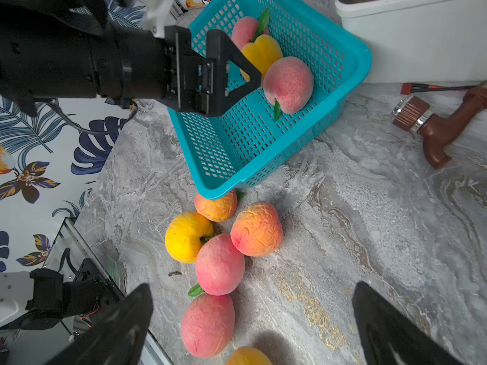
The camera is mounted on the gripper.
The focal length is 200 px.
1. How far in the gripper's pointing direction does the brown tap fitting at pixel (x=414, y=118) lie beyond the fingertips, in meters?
0.194 m
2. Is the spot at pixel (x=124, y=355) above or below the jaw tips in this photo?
below
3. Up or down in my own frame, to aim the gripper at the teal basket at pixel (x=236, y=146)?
down
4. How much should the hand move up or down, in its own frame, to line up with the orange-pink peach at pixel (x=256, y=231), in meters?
down 0.090 m
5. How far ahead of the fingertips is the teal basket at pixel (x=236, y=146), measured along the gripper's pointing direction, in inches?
12.8 in
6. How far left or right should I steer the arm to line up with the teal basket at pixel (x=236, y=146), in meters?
left 0.039 m
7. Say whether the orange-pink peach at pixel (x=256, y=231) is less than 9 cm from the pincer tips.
nope
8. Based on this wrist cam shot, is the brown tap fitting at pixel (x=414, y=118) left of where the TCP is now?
nope
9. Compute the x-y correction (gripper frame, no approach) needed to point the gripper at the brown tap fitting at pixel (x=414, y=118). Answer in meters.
right 0.194 m, then up 0.038 m
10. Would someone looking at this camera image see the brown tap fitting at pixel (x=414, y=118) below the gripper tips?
nope
